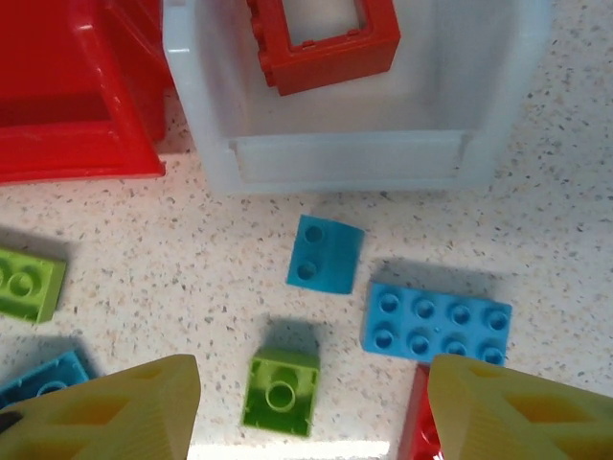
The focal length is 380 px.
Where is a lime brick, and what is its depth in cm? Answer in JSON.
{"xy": [280, 393], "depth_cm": 17.0}
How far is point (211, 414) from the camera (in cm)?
19.1
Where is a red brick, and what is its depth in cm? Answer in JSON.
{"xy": [329, 42], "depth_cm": 16.2}
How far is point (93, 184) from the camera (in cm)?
19.9
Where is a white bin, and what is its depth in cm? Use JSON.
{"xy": [350, 158], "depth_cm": 15.2}
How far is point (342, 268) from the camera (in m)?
0.169
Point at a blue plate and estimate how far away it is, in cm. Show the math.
Position in the image: (436, 321)
Edges: (366, 317), (508, 339)
Apparent size = √((508 − 366)² + (339 − 317)²) = 144 px
Physical size ≈ 6.3 cm
Depth = focal length × physical size / apparent size = 380 × 6.3 / 144 = 16.6 cm
